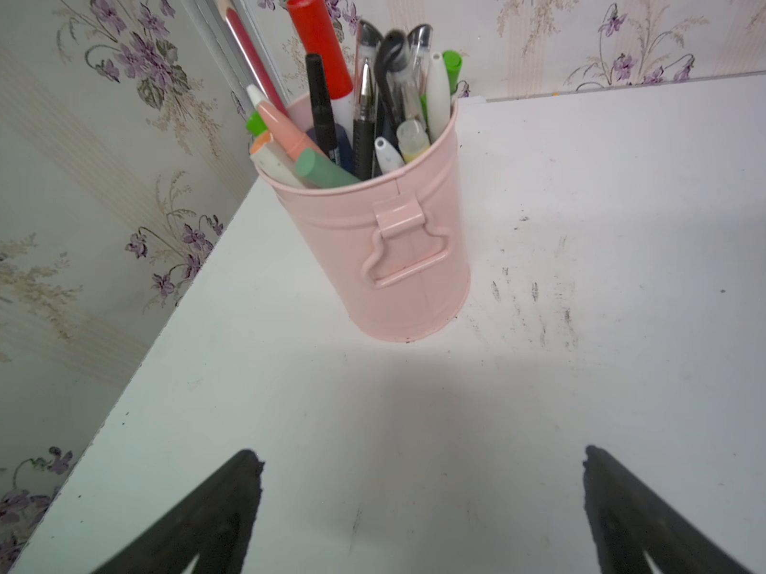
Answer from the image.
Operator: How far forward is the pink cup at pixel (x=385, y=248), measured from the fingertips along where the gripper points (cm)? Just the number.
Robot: 6.8
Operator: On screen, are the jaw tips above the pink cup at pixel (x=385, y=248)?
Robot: no
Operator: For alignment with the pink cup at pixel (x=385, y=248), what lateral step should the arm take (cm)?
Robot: left: 1.8
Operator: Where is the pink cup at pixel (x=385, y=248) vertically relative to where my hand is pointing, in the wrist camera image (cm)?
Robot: up: 3.8
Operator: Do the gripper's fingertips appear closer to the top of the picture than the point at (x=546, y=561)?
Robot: yes
